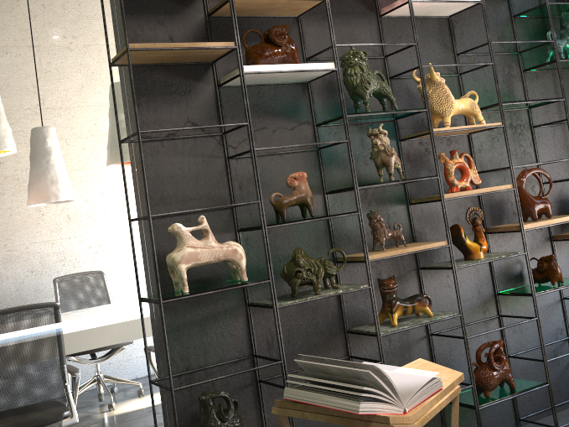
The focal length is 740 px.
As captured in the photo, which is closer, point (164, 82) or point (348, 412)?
point (348, 412)

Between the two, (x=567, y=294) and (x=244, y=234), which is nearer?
(x=244, y=234)

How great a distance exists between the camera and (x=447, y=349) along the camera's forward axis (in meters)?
3.93

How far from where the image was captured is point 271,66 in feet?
10.6

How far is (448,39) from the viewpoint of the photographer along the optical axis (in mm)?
4101

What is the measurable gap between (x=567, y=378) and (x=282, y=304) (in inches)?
81.1

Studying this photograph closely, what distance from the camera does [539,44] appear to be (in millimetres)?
4450

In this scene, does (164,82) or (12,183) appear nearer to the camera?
(12,183)

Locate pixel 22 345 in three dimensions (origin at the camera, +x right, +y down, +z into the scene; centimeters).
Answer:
(-104, 52, 299)

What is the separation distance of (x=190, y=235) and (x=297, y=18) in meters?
1.26

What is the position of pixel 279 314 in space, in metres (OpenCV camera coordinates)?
(-0.02, 0.46, 3.47)

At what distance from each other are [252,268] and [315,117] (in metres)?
0.81

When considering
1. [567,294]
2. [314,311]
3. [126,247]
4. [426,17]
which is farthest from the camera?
[567,294]

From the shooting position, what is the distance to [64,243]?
10.1 feet

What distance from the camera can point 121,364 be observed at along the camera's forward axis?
3177 mm

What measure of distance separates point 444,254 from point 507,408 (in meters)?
0.91

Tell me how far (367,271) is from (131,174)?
1.14 metres

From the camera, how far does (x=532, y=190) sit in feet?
14.2

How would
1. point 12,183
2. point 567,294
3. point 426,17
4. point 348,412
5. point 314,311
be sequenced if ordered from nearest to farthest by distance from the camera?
1. point 348,412
2. point 12,183
3. point 314,311
4. point 426,17
5. point 567,294

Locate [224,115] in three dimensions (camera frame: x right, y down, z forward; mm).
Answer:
(-279, -453, 3397)

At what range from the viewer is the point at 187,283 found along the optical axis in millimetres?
3054

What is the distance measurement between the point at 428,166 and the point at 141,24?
1.69m

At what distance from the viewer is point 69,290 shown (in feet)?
10.1
